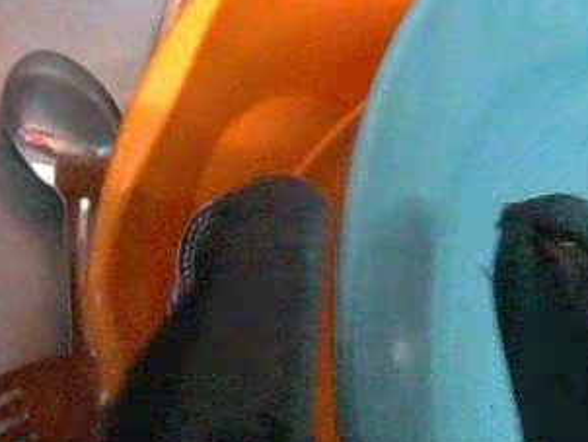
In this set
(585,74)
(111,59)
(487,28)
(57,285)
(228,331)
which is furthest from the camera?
(111,59)

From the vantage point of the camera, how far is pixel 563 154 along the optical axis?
163 mm

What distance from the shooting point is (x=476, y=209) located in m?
0.136

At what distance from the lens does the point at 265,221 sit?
85 millimetres

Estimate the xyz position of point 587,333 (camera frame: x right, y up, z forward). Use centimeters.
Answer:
(2.8, -1.1, 7.3)

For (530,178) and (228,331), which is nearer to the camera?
(228,331)

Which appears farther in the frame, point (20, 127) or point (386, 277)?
point (20, 127)

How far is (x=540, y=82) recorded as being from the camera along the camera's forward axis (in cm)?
16.1

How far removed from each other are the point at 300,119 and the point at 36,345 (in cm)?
8.6

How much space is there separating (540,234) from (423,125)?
0.137ft

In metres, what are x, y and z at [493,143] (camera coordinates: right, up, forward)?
(0.038, 0.015, 0.146)

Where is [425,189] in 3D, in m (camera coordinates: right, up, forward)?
(0.021, 0.005, 0.122)

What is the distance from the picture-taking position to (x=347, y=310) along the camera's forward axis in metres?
0.100

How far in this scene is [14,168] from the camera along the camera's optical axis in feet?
0.700

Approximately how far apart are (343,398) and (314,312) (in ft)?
0.076

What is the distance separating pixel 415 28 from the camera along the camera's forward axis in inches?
5.00

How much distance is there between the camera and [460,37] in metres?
0.139

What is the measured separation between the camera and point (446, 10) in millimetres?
136

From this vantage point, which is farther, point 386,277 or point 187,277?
point 386,277

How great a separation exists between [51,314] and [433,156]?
0.379ft

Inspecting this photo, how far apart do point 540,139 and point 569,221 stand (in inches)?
2.97

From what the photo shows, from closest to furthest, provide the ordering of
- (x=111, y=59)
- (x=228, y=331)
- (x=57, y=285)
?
1. (x=228, y=331)
2. (x=57, y=285)
3. (x=111, y=59)

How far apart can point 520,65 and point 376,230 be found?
0.067m
